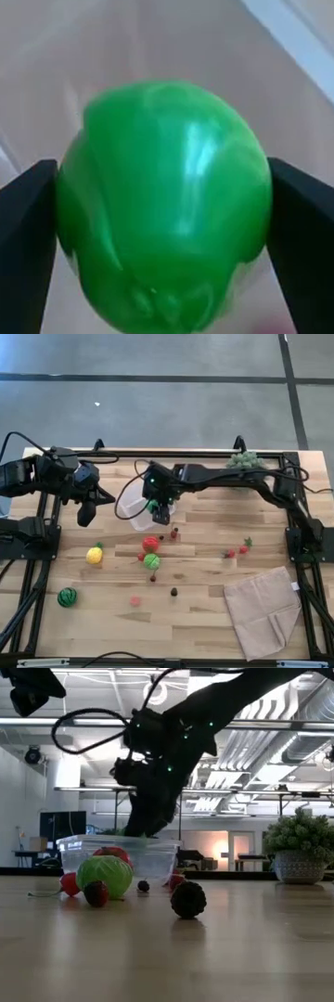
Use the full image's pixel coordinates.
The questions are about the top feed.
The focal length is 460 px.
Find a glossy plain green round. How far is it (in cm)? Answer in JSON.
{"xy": [164, 208], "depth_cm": 7.8}
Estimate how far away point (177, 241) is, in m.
0.076
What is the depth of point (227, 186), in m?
0.082
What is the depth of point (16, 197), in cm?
8.4
